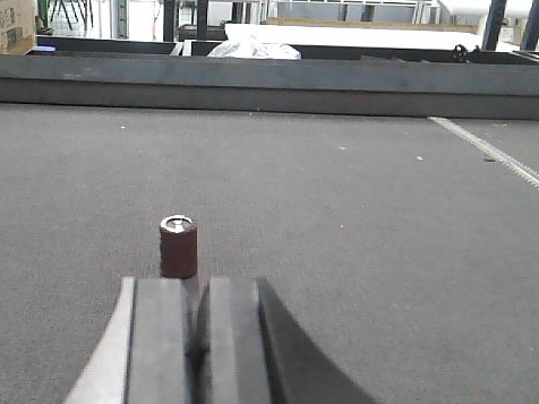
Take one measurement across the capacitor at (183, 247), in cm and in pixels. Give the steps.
Real span ~ 2.9 cm
Edges: (160, 247), (197, 247)
Span in pixels = 197 - 160 = 37 px
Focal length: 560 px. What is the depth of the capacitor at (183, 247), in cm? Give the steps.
Depth = focal length * real span / span in pixels = 560 * 2.9 / 37 = 43.9 cm
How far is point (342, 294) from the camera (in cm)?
42.5
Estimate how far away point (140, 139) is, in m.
0.759
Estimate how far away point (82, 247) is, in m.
0.481
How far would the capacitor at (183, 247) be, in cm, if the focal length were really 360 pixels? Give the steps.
Depth = focal length * real span / span in pixels = 360 * 2.9 / 37 = 28.2 cm
